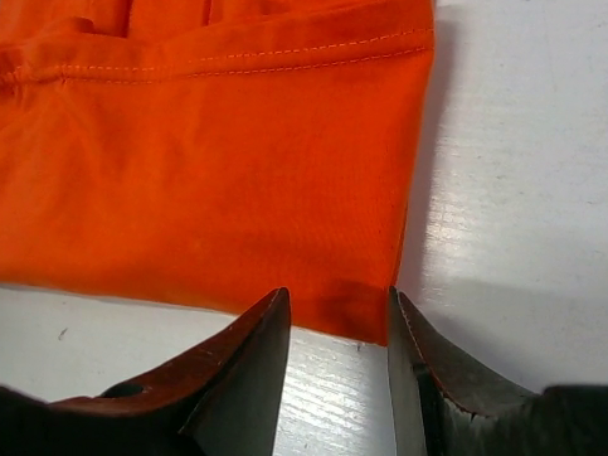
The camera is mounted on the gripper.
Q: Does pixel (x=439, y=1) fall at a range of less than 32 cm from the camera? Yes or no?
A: yes
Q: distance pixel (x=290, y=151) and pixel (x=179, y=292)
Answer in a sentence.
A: The segment joining pixel (x=290, y=151) and pixel (x=179, y=292) has a length of 67 mm.
